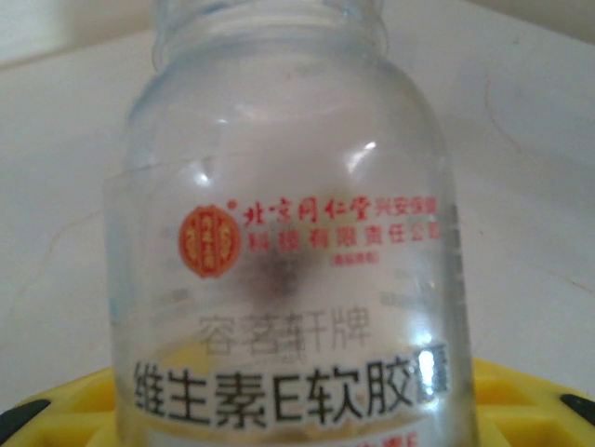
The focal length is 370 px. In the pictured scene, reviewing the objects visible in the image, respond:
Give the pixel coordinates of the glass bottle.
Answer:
(287, 280)

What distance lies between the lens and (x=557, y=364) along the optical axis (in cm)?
22.6

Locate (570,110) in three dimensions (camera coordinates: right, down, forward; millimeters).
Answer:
(311, -128, 413)

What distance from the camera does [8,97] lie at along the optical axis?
396 mm

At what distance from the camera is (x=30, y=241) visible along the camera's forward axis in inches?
10.85

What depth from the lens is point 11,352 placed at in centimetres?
22.2

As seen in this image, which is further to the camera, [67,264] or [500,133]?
[500,133]

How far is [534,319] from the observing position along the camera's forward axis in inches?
9.65

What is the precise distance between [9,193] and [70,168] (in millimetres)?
50

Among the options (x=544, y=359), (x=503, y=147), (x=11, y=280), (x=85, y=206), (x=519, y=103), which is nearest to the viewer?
(x=544, y=359)

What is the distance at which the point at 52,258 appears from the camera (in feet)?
0.87

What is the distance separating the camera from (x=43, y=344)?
22.6 cm

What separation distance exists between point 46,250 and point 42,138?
147 mm

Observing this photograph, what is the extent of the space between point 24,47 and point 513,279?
0.59 m

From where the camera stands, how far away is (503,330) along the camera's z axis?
0.786 ft

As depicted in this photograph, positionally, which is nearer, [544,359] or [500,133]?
[544,359]

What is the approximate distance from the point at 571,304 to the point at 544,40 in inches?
18.22

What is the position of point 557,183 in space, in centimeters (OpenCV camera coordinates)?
(23.8, -3.6, 33.2)
